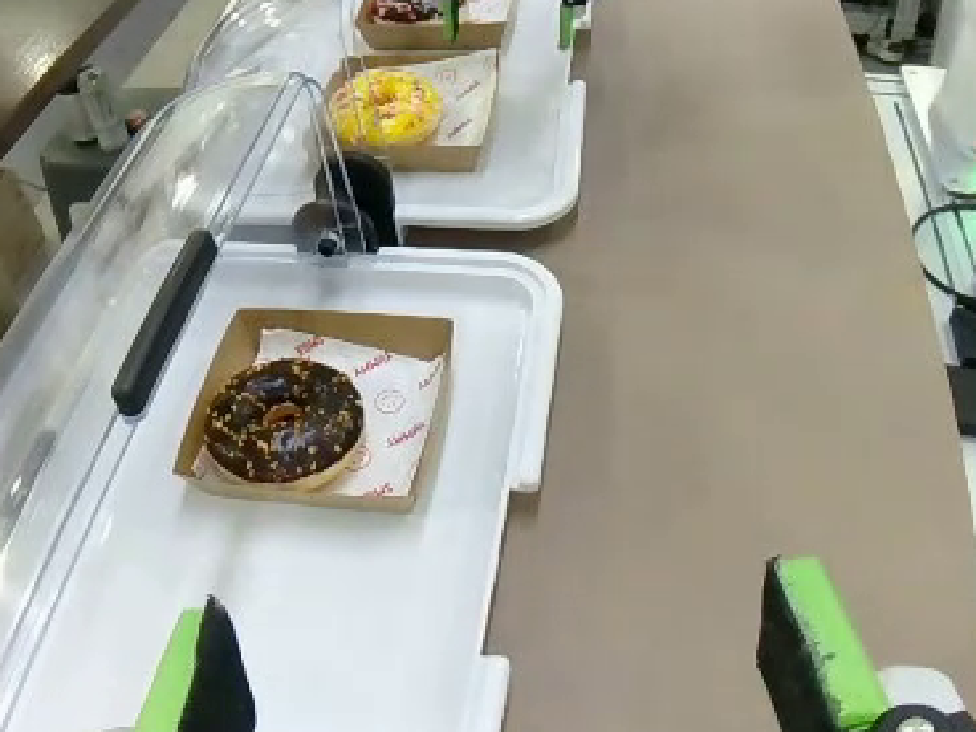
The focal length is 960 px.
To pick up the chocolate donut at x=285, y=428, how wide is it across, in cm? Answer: It measures about 9.2 cm.
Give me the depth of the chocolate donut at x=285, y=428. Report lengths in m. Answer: Around 0.545 m.
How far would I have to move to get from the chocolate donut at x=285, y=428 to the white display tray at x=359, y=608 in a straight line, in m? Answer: It's about 0.118 m.
